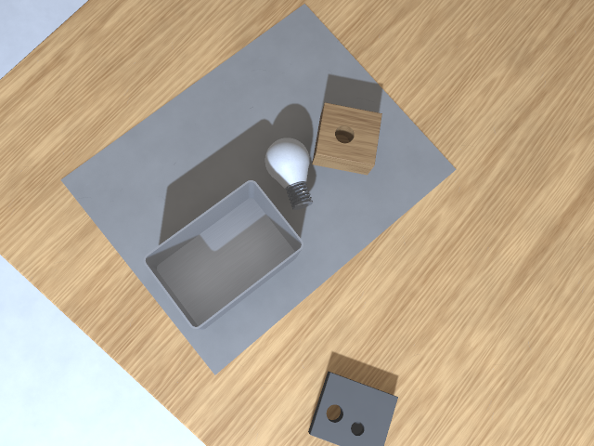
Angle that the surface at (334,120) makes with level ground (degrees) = 0
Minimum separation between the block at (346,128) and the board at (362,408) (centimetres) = 24
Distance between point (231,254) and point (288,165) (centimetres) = 12
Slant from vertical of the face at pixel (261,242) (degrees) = 90
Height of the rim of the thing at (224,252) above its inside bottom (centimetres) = 7
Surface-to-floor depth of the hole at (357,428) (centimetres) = 1
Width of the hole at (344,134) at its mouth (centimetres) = 2
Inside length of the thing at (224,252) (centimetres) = 14
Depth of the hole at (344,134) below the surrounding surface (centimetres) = 3
